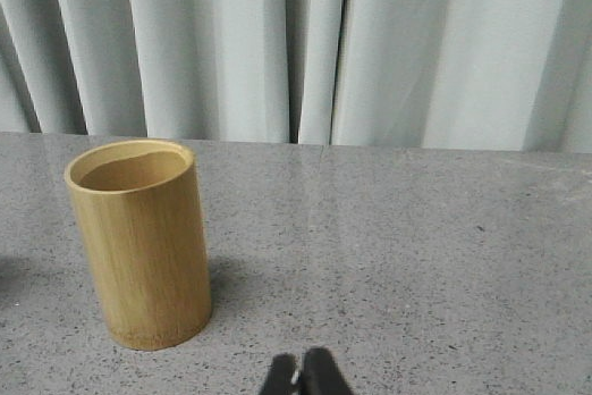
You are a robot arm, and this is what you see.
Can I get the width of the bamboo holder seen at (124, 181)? Close to 7.6 centimeters.
